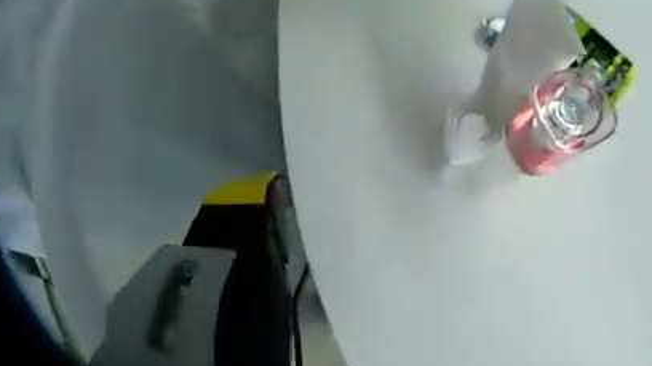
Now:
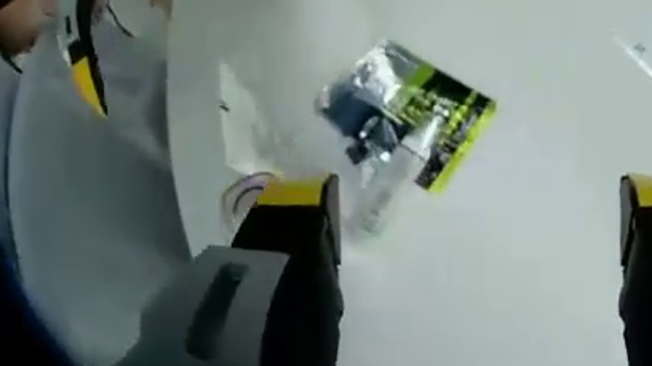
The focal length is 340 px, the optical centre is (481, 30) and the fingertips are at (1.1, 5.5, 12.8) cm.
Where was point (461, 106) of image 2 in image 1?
[610, 64]
